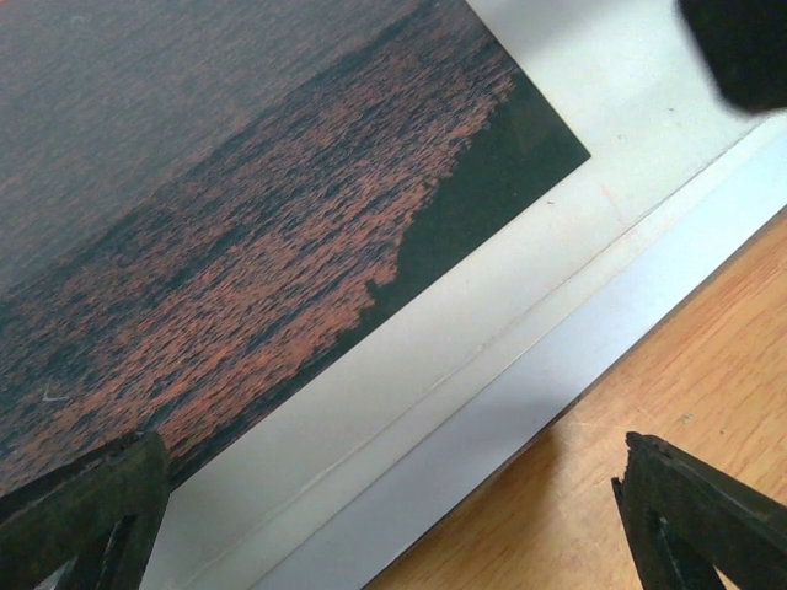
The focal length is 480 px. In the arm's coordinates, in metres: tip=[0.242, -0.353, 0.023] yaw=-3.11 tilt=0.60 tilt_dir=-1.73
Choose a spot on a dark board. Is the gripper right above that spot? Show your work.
Dark board: at (239, 178)
Where the gripper would land: (378, 439)
Gap right in the image ≈ -0.041 m
Gap up in the image ≈ 0.071 m
Image right, in the arm's axes = (cos(yaw), sin(yaw)) = (cos(-3.11), sin(-3.11)) = (-1.000, -0.032)
Image up, in the arm's axes = (-sin(yaw), cos(yaw)) = (0.032, -1.000)
Move = gap right × image right + gap up × image up = -0.041 × (-1.000, -0.032) + 0.071 × (0.032, -1.000) = (0.043, -0.070) m
New position = tip + move = (0.242, -0.353) + (0.043, -0.070) = (0.285, -0.423) m
Length of the move = √(0.043² + (-0.070)²) = 0.082 m
Lined up (within 0.02 m)? 0.082 ≥ 0.02, so no
